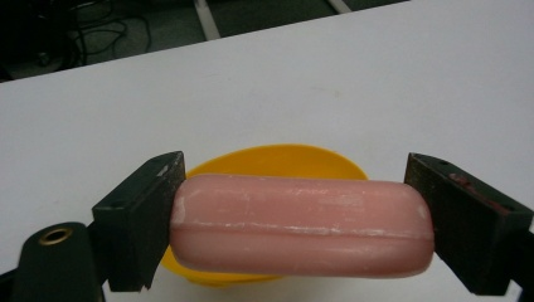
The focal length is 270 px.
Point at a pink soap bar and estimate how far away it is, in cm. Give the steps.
Location: (275, 225)
Edges: (172, 221), (432, 232)
Span in pixels = √((432 - 172)² + (232 - 221)²) = 260 px
Real span ≈ 7.2 cm
Distance = focal length × real span / span in pixels = 270 × 7.2 / 260 = 7.5 cm
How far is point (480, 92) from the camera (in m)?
0.286
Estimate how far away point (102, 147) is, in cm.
23.3
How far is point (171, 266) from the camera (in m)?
0.136
